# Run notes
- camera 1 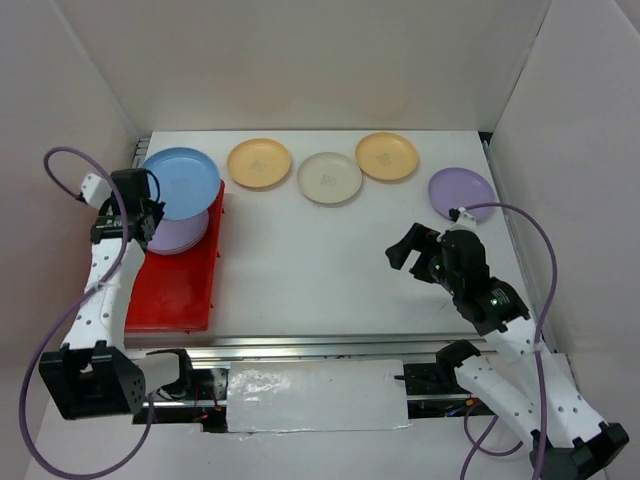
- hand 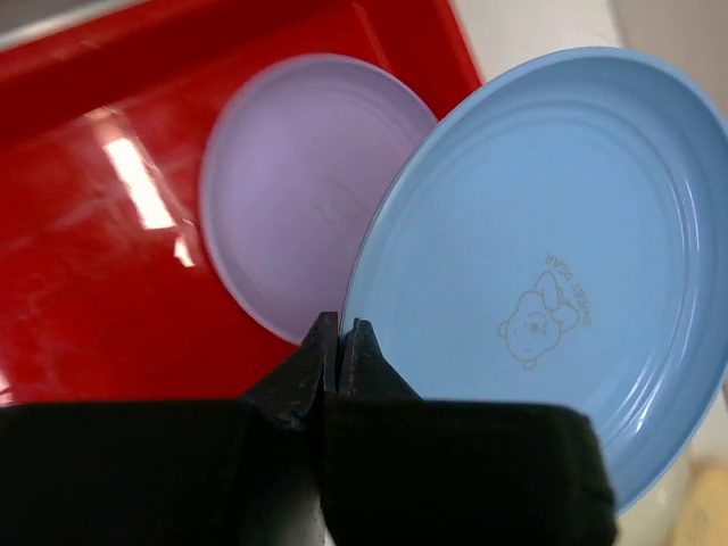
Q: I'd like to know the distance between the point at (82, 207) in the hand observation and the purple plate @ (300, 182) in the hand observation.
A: Approx. 5 inches.
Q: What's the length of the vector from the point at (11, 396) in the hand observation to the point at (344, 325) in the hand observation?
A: Approx. 10 inches.
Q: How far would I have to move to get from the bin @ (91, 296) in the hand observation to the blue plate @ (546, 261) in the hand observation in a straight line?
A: Approx. 11 inches.
